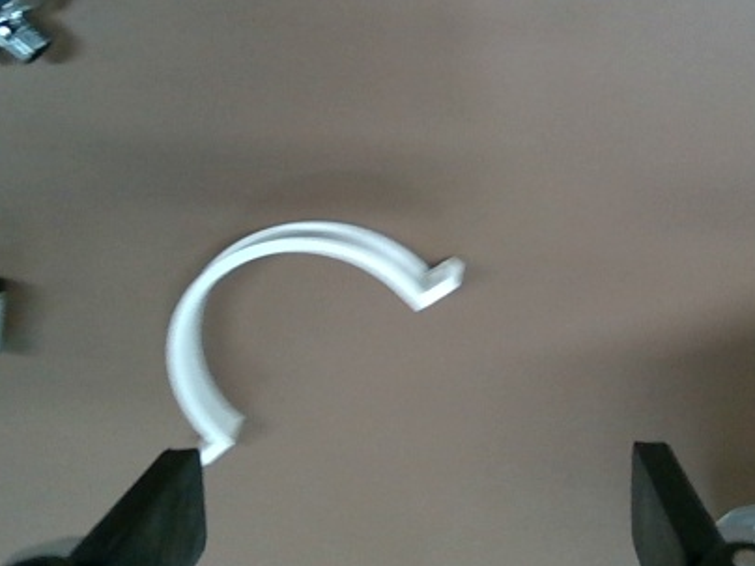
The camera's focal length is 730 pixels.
The separation between the fingertips and the white C-shaped clip measures 0.242 m.
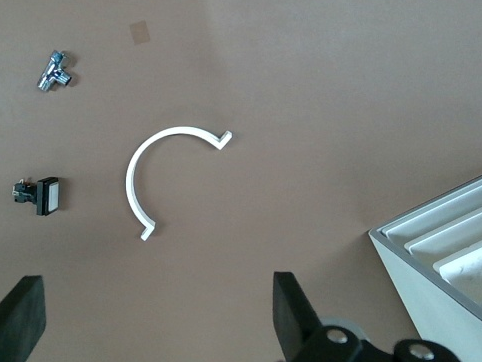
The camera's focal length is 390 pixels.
The separation between the fingertips and the white C-shaped clip measures 0.391 m.
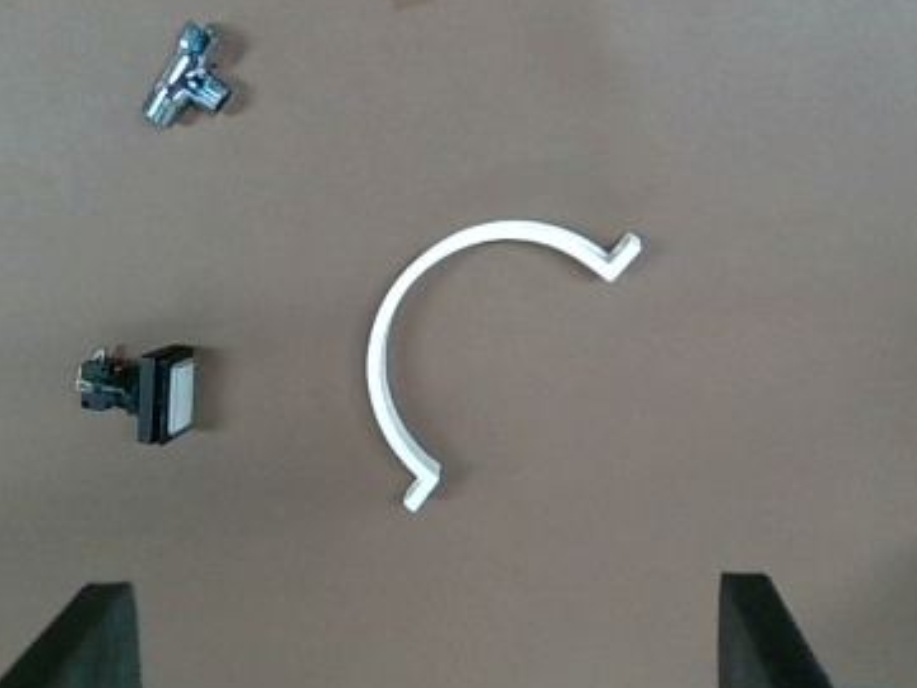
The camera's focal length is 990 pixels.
The separation between the fingertips and the white C-shaped clip measures 0.385 m.
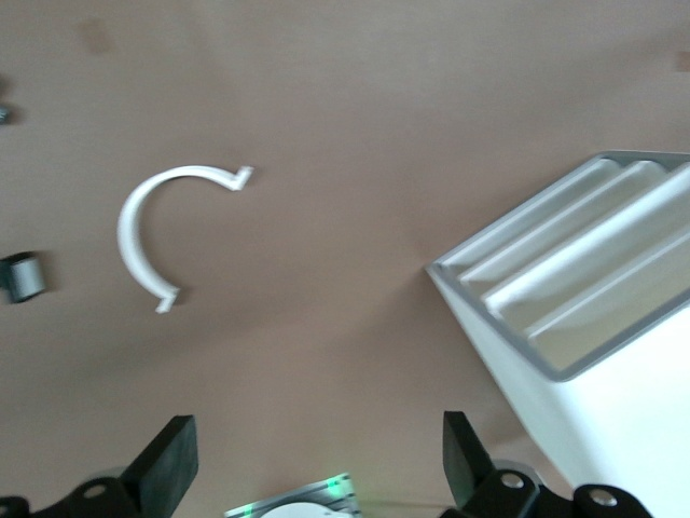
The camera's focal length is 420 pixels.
The separation between the fingertips and the white C-shaped clip measures 0.392 m.
